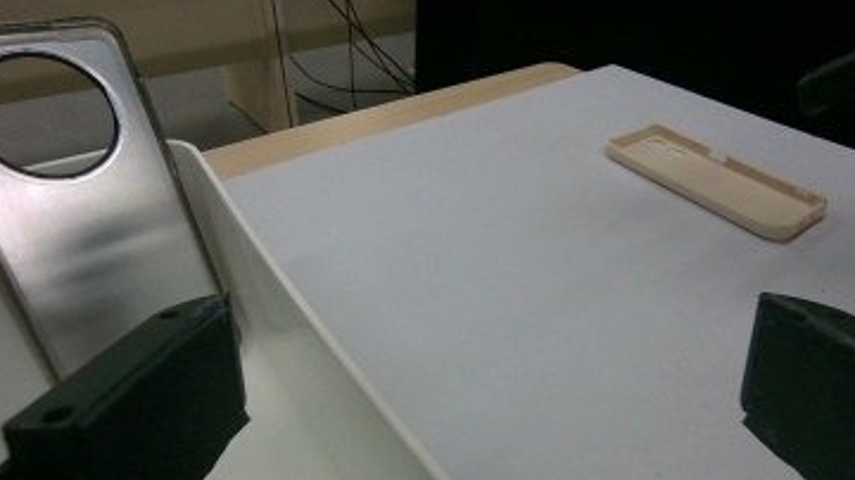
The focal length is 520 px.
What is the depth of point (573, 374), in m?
0.277
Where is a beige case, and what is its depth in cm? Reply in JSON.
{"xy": [770, 207], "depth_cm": 40.2}
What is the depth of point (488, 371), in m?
0.275
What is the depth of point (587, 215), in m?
0.395
